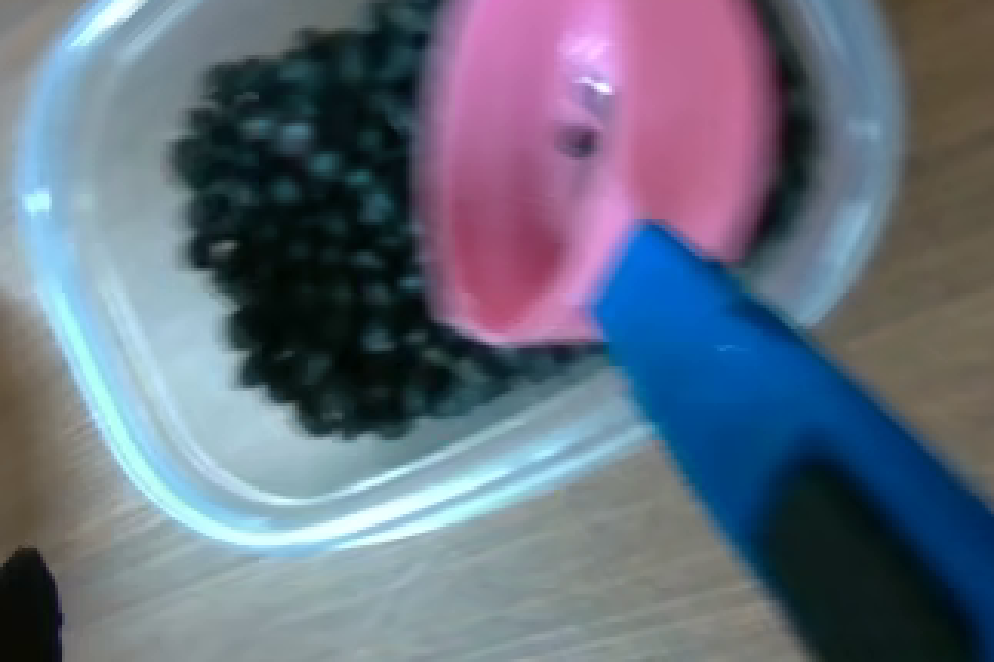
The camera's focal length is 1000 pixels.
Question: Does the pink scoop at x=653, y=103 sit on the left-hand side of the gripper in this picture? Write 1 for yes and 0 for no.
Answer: 0

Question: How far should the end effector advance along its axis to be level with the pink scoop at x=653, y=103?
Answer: ~9.1cm

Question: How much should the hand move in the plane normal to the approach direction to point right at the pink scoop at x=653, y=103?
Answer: right 1.8cm; up 2.5cm

